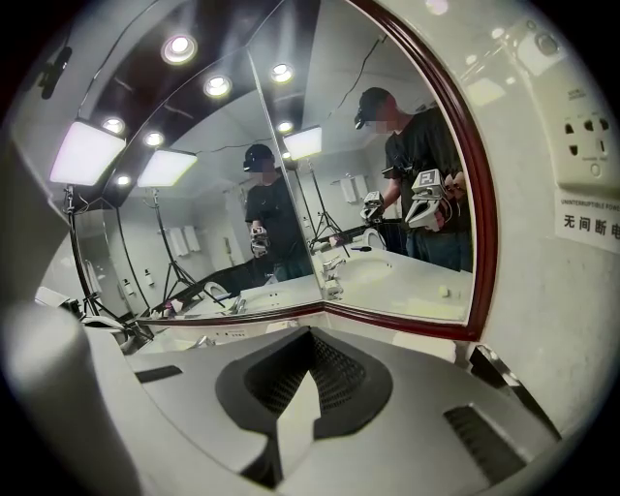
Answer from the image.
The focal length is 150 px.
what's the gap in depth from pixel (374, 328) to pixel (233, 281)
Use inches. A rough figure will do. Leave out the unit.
70
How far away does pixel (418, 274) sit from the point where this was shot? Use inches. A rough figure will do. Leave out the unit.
24
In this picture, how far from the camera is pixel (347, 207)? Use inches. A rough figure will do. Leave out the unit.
81
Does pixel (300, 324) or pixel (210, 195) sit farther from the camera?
pixel (210, 195)
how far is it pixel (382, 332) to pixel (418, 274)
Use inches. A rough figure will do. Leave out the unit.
19
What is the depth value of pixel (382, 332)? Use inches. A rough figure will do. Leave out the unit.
11
